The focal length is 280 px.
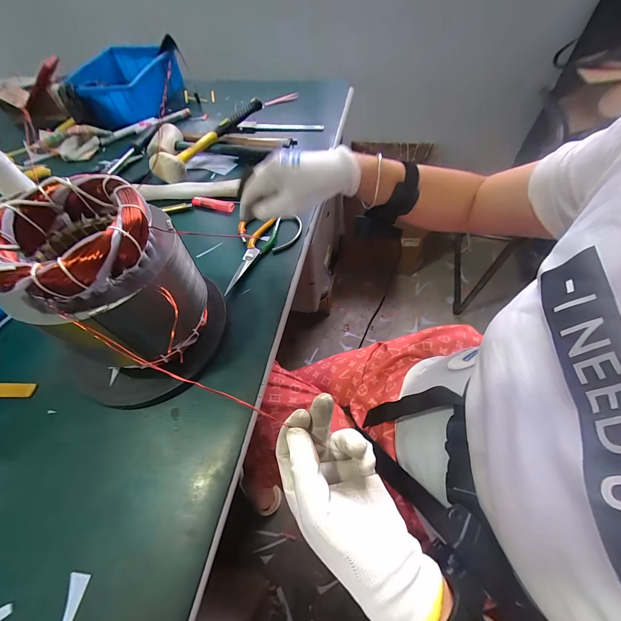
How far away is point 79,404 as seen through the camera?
311 mm

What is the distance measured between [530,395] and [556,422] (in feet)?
0.08

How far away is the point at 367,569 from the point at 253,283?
1.083 feet

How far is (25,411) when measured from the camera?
31.5cm

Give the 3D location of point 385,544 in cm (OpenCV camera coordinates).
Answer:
(5.5, 17.0, 20.2)

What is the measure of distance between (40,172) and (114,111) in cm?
23.4

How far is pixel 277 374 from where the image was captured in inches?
19.75

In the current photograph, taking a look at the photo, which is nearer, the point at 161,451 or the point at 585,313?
the point at 585,313

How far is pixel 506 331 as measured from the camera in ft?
0.82

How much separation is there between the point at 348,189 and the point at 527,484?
0.32 metres

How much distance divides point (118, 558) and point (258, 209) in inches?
14.51

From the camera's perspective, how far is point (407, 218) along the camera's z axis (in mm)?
379

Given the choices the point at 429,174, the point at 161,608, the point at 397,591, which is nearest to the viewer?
the point at 397,591

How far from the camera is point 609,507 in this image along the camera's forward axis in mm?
140

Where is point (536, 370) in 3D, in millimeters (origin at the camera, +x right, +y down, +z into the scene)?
(166, 44, 205)

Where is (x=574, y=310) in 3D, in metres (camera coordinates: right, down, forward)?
(0.180, 0.000, 0.190)

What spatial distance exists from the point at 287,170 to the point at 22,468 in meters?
0.42

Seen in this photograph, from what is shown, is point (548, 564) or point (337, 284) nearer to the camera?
point (548, 564)

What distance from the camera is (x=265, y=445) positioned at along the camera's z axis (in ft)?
1.42

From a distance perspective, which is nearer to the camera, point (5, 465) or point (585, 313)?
point (585, 313)

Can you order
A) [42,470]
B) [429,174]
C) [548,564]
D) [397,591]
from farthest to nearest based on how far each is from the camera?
[429,174]
[42,470]
[397,591]
[548,564]

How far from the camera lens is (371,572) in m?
0.18

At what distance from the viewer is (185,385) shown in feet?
1.05
